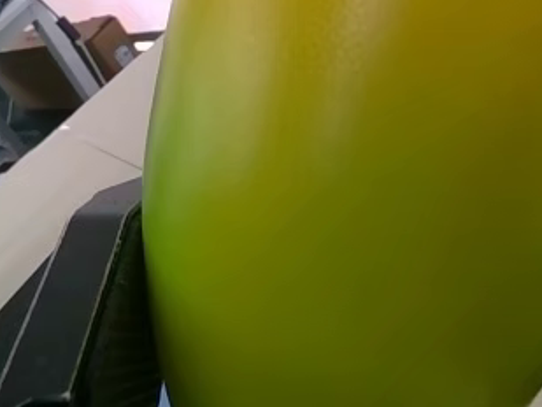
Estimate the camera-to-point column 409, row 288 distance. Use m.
0.059 m
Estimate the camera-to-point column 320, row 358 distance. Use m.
0.062 m
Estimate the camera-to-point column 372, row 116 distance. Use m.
0.057 m
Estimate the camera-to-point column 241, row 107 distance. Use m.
0.060 m
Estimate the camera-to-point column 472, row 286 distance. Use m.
0.060 m
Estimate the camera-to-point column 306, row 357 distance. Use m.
0.063 m
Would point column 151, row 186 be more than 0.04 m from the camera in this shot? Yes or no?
Yes
